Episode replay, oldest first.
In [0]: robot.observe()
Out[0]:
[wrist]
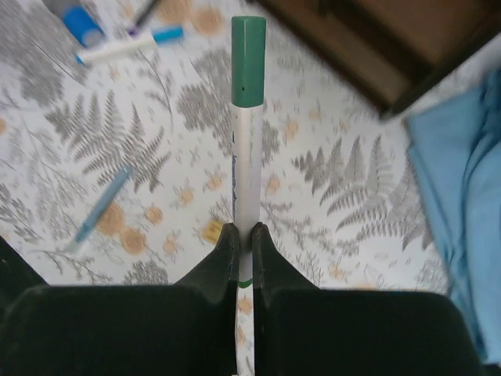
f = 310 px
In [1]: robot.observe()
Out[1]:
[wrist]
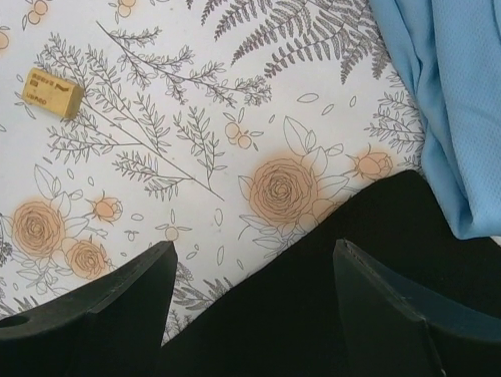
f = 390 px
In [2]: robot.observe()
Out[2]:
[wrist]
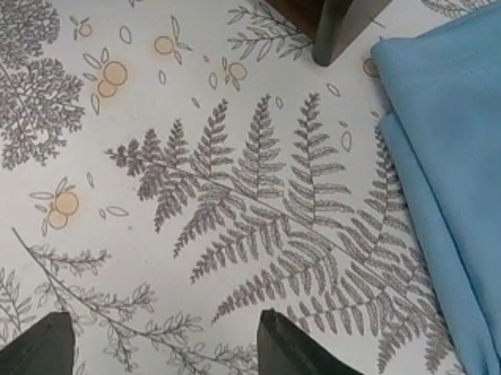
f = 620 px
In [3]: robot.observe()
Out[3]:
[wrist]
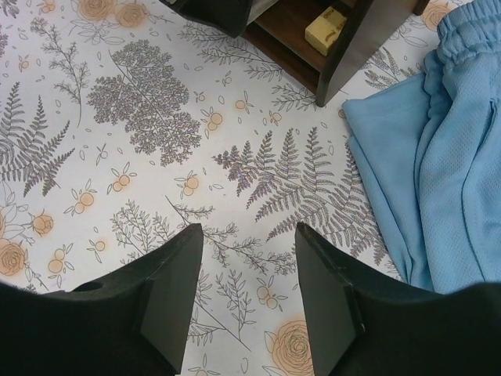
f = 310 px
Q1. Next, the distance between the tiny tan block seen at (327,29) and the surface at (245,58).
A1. approx 0.089m

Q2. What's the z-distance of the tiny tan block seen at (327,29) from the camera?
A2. The tiny tan block seen at (327,29) sits about 0.208m away.

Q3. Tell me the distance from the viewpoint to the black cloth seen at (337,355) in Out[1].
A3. Around 0.226m.

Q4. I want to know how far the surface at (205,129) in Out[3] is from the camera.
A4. The depth is 0.267m.

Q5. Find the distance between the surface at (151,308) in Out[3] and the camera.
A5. It's 0.075m away.

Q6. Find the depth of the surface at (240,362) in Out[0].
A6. Estimated at 0.073m.

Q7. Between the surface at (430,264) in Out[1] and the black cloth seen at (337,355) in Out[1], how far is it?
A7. Looks like 0.075m.

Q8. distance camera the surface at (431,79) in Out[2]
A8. Around 0.257m.

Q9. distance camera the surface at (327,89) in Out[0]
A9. Around 0.303m.

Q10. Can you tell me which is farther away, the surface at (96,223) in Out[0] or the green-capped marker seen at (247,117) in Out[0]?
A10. Farther: the surface at (96,223) in Out[0]

